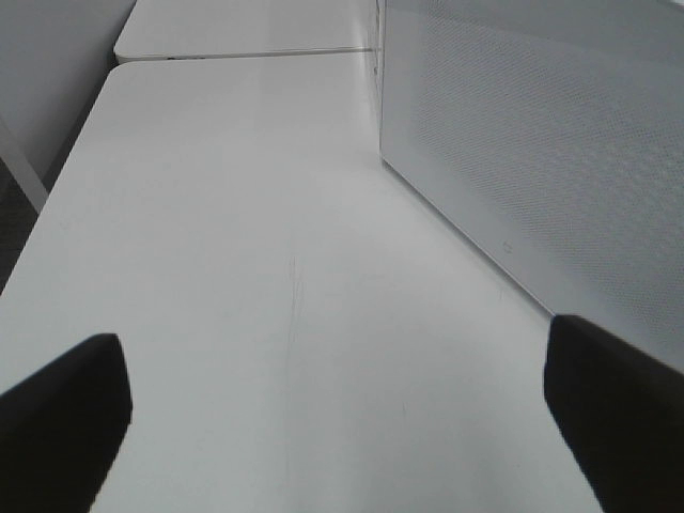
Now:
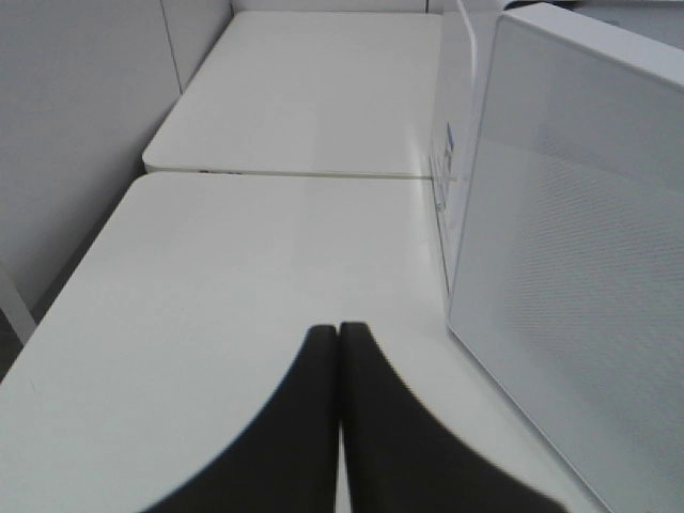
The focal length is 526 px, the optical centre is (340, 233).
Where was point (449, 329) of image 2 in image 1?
[383, 160]
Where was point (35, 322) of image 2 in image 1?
[47, 188]
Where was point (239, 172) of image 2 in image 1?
[203, 57]
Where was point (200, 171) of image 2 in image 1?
[167, 58]
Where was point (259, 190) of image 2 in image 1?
[222, 71]
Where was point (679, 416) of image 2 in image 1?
[516, 170]
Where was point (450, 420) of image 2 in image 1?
[382, 220]
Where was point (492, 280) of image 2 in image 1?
[406, 109]
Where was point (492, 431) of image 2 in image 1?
[412, 223]
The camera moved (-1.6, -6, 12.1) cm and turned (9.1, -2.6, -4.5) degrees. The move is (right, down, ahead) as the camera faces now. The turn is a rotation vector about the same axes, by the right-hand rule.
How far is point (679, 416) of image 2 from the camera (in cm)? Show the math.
Same point in image 1: (516, 170)
Lens distortion: small
Corrected for the turn = (516, 170) rotated by (-9.1, 2.6, 4.5) degrees = (543, 269)
Disparity in y = 269 - 416 = -147 px
Pixels from centre = 269 - 233 = 36 px
Depth = (focal length * move down - pixels from centre * move ahead) / disparity = (526 * (-6) - 36 * 12.1) / (-147) = (-3156 - 435.6) / (-147) = -3591.6 / (-147) = 24.4 cm
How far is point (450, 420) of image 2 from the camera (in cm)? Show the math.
Same point in image 1: (382, 220)
Lens distortion: small
Corrected for the turn = (382, 220) rotated by (-9.1, 2.6, 4.5) degrees = (404, 308)
Disparity in y = 308 - 420 = -112 px
Pixels from centre = 308 - 233 = 75 px
Depth = (focal length * move down - pixels from centre * move ahead) / disparity = (526 * (-6) - 75 * 12.1) / (-112) = (-3156 - 907.5) / (-112) = -4063.5 / (-112) = 36.3 cm
